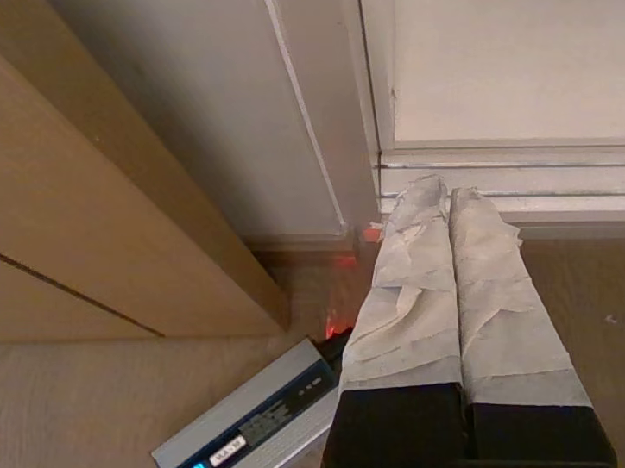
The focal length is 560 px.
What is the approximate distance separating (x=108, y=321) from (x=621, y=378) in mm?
569

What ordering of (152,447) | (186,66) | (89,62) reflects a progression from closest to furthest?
1. (89,62)
2. (186,66)
3. (152,447)

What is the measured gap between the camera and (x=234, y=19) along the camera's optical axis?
38.8 centimetres

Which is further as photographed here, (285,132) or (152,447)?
(152,447)

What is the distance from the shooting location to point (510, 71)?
699 mm

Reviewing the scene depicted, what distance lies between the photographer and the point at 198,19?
15.25 inches

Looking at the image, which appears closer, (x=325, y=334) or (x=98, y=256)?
(x=98, y=256)

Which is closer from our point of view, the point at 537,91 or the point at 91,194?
the point at 91,194

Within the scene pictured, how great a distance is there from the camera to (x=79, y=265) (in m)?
0.489

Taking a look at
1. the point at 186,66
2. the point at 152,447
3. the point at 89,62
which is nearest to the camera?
the point at 89,62

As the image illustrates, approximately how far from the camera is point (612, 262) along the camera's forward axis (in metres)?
0.660

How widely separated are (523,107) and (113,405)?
60.1 cm

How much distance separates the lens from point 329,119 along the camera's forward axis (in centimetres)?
49.0

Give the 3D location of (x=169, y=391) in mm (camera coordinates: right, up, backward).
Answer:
(-158, -178, -665)

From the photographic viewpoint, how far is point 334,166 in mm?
561

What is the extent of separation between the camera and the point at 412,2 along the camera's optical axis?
75.0cm

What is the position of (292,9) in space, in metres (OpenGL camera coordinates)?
(-0.013, 0.151, -0.378)

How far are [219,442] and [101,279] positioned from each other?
20.4 centimetres

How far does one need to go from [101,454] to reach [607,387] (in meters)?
0.562

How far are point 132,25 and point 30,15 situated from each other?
116 mm

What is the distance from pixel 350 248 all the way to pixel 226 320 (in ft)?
0.584

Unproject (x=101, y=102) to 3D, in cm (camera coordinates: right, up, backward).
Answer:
(-11.9, 7.5, -33.9)

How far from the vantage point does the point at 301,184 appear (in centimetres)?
59.2
